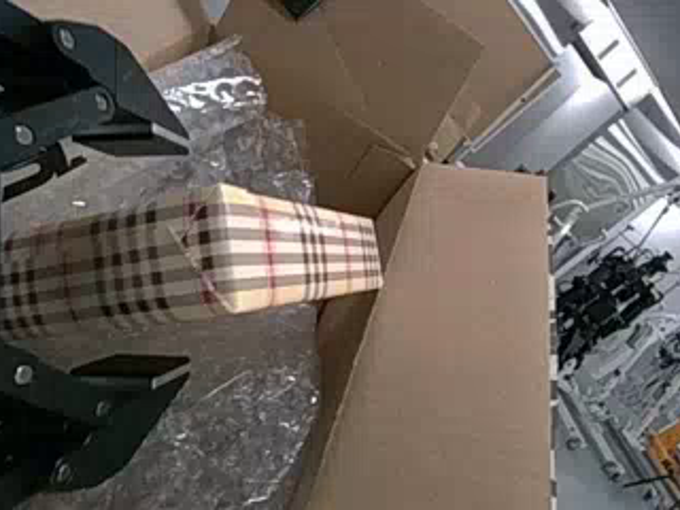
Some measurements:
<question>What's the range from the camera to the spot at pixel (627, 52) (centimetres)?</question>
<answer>416.1</answer>
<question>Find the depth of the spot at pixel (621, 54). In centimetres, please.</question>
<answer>417.7</answer>
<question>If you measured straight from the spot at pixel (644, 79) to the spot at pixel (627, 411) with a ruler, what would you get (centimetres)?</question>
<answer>332.3</answer>
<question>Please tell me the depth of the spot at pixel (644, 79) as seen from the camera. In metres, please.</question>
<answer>4.307</answer>
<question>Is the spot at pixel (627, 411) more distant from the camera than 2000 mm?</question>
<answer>yes</answer>
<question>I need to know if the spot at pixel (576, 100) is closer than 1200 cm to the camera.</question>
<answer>yes</answer>
